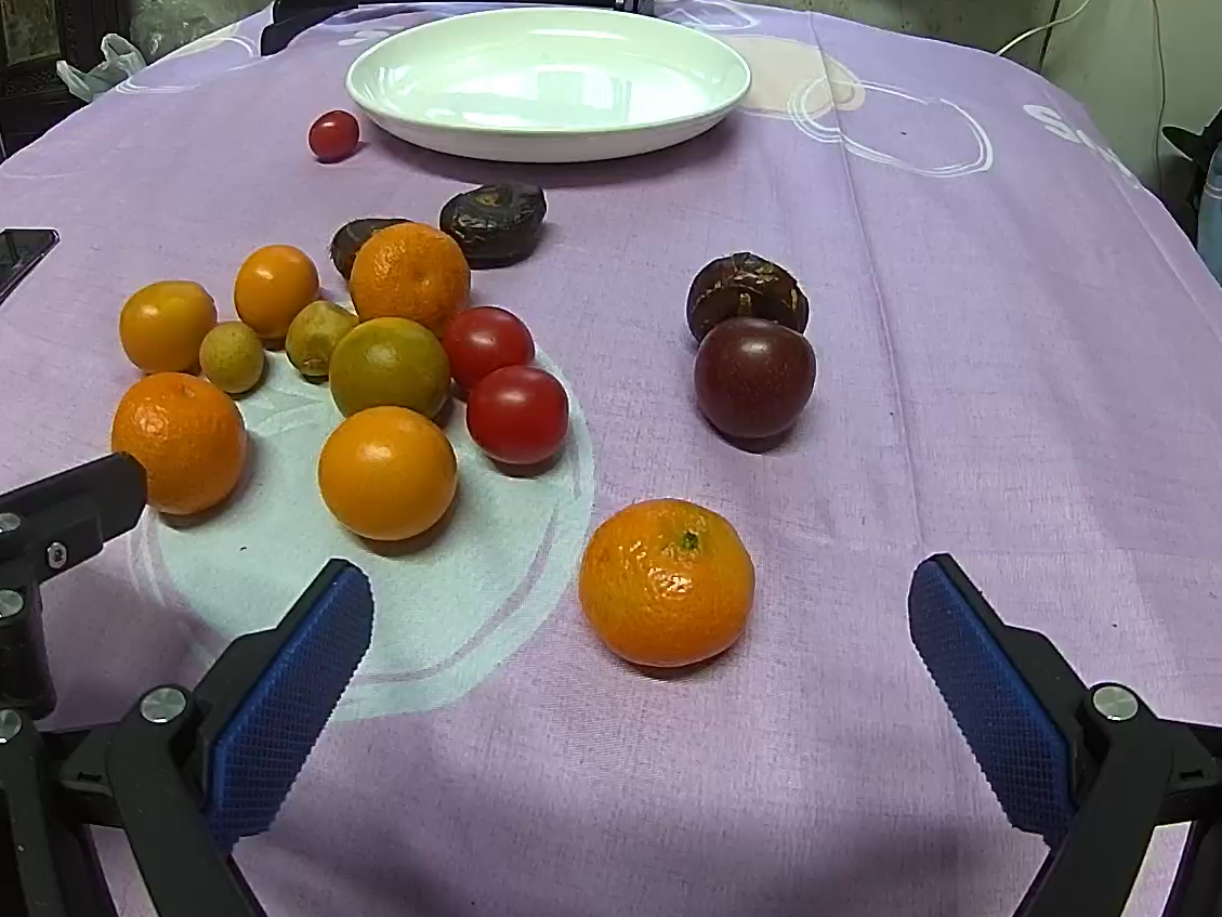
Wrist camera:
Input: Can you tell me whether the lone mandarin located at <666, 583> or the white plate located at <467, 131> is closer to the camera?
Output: The lone mandarin
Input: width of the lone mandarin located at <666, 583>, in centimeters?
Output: Approx. 4.2 centimeters
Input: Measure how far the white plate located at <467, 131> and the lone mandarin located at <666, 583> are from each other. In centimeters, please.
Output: Approx. 24.1 centimeters
